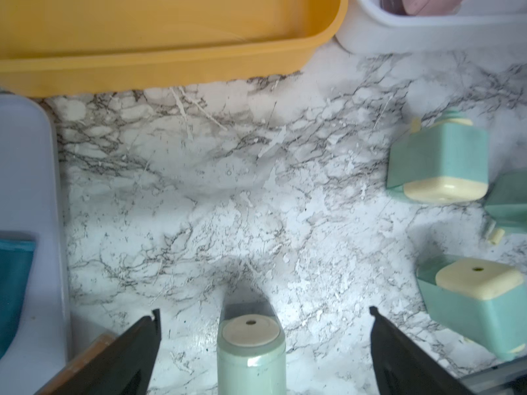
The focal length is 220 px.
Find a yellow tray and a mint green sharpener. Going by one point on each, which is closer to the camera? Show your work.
Yellow tray: at (42, 47), depth ≈ 22.6 cm
Mint green sharpener: at (475, 295), depth ≈ 20.1 cm
Compare the depths: 20.1 < 22.6
Closer to the camera: mint green sharpener
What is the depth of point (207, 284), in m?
0.238
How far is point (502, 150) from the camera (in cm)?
29.8
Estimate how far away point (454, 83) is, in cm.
29.2
